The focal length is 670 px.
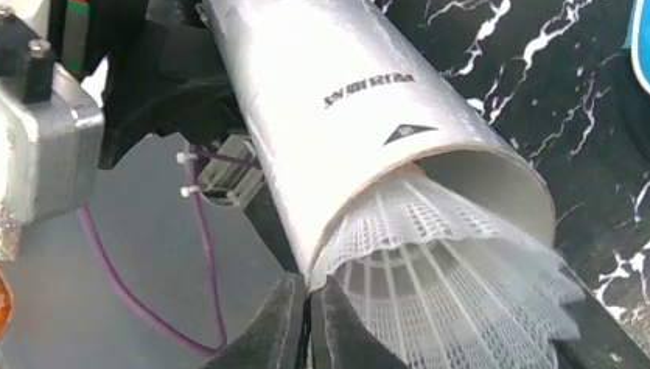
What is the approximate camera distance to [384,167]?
15.1cm

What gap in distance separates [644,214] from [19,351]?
0.637 meters

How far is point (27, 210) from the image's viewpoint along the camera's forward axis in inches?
7.78

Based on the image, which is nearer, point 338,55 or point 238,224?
point 338,55

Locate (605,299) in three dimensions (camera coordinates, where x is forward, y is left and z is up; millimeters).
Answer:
(370, -154, -63)

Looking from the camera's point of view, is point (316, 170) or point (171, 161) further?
point (171, 161)

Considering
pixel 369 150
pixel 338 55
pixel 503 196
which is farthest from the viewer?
pixel 338 55

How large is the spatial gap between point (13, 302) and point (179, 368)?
27.0 centimetres

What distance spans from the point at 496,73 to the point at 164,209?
12.30 inches

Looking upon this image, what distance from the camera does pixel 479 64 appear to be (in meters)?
0.421

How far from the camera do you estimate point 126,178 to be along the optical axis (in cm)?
61.7

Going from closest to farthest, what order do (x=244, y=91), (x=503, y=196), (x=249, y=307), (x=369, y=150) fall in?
(x=369, y=150), (x=503, y=196), (x=244, y=91), (x=249, y=307)

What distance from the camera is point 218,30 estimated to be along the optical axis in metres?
0.285

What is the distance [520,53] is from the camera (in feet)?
1.332

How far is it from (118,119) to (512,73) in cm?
24.6

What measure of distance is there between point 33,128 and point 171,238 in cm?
40.4

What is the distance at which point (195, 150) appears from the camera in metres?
0.564

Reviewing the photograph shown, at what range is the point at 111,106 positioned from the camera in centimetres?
26.7

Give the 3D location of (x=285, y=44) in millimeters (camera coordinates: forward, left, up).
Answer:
(218, 13, 45)

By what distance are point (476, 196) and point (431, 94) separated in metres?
0.032

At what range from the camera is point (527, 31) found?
1.326ft

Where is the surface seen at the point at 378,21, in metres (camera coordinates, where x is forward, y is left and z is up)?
(0.235, -0.018, 0.057)

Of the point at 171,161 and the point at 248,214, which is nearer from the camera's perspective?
the point at 248,214
